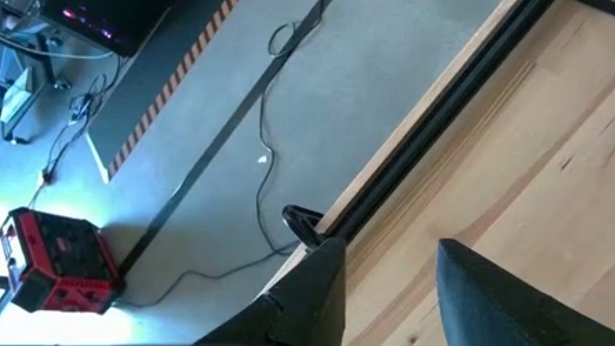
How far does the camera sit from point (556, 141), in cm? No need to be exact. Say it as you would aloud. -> Thirty-six centimetres.
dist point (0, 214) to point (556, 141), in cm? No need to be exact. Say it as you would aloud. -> Three hundred seventy centimetres.
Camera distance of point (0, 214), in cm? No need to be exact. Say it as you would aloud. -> Three hundred twenty-five centimetres.
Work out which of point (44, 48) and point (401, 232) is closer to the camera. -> Point (401, 232).
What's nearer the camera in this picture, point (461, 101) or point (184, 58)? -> Point (461, 101).
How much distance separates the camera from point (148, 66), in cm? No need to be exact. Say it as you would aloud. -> Two hundred sixty centimetres.
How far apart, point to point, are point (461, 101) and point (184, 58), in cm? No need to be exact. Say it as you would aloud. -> Two hundred twenty centimetres.
